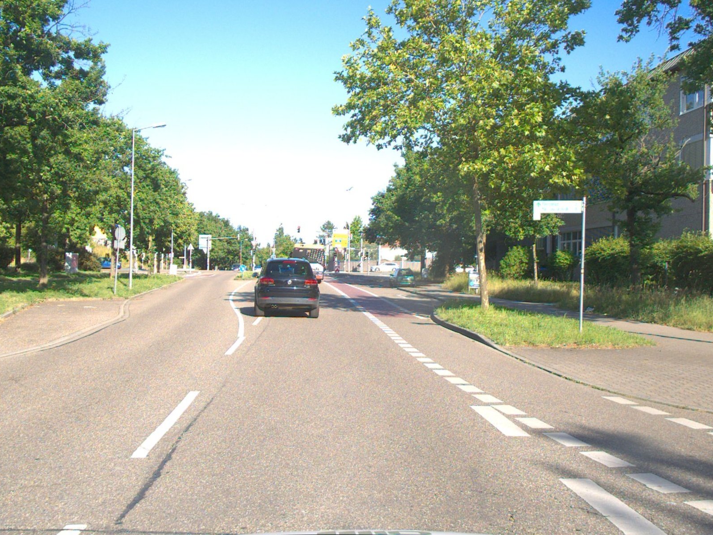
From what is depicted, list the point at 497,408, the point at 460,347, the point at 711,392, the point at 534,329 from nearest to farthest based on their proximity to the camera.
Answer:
the point at 497,408 → the point at 711,392 → the point at 460,347 → the point at 534,329

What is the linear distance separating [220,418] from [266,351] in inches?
214

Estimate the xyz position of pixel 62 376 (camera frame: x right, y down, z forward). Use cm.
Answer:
(-406, 143, 983)

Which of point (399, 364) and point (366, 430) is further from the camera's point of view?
point (399, 364)

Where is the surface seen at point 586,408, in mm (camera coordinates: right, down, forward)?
(2656, 1551, 8390)

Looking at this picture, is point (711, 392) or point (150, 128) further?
point (150, 128)

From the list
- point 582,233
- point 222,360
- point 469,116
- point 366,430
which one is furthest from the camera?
point 582,233

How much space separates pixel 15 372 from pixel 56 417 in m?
3.52

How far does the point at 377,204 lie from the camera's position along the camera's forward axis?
75022mm

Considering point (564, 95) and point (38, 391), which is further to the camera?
point (564, 95)

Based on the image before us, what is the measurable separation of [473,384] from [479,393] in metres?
0.69

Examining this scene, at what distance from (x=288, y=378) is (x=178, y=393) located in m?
1.79

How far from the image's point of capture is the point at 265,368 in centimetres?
1077

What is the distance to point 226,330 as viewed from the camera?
16.6 meters

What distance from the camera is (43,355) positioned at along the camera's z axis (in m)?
12.1

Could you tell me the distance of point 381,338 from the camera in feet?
51.1

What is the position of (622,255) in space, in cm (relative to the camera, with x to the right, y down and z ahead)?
(1029, -44, 2816)

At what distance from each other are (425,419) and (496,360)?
5277 mm

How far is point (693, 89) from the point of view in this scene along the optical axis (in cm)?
1844

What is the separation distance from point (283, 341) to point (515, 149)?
297 inches

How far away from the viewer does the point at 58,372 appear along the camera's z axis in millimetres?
10082

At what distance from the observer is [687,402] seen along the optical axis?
9.00m

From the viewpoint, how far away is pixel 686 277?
29057 mm
